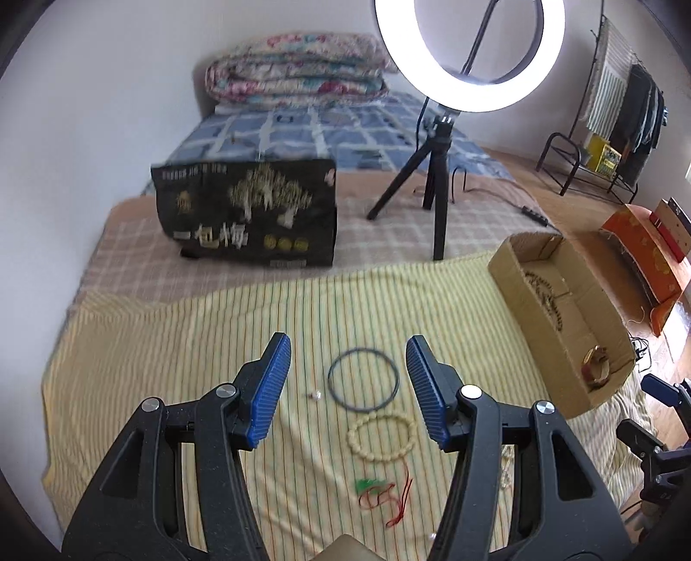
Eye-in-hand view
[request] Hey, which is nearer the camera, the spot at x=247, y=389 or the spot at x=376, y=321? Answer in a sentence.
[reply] Of the two, the spot at x=247, y=389 and the spot at x=376, y=321, the one nearest the camera is the spot at x=247, y=389.
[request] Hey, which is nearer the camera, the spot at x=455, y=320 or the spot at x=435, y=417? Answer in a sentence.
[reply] Of the two, the spot at x=455, y=320 and the spot at x=435, y=417, the one nearest the camera is the spot at x=435, y=417.
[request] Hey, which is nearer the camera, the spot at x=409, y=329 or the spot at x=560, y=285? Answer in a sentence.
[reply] Of the two, the spot at x=409, y=329 and the spot at x=560, y=285, the one nearest the camera is the spot at x=409, y=329.
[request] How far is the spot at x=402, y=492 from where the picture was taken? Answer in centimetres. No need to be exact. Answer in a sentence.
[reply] From the look of it, the spot at x=402, y=492 is 18 cm from the camera.
